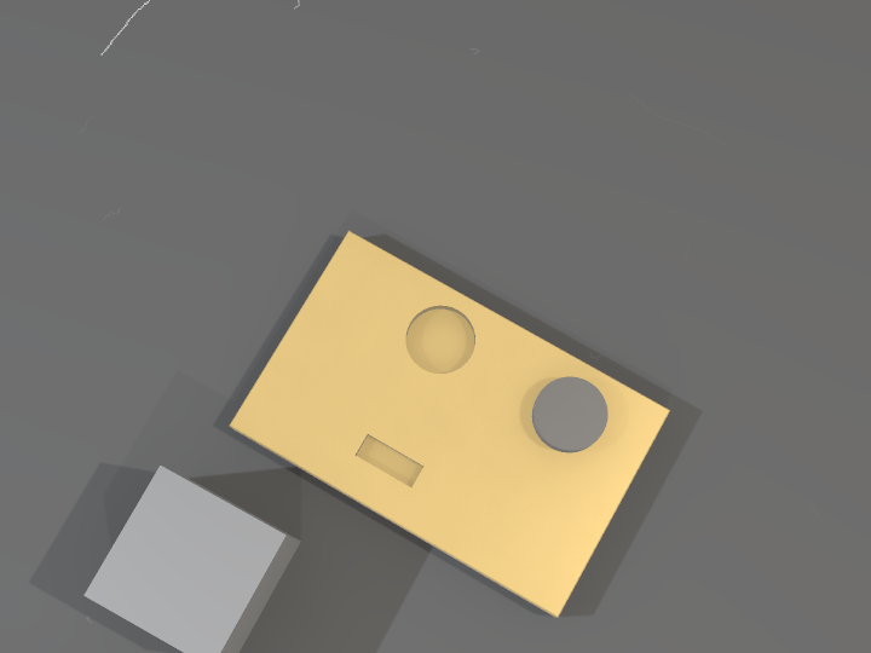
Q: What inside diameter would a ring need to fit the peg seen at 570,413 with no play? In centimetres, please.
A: 3
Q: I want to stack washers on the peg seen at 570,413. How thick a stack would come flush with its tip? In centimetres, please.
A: 1
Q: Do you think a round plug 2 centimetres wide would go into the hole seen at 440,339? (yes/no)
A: yes
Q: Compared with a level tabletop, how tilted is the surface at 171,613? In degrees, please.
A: 0
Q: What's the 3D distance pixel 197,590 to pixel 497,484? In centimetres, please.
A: 13
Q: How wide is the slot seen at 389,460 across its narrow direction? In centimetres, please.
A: 1
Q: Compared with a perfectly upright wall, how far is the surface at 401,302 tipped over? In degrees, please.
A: 90
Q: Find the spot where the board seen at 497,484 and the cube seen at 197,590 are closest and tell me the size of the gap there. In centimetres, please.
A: 3
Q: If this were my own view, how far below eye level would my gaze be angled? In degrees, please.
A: 78
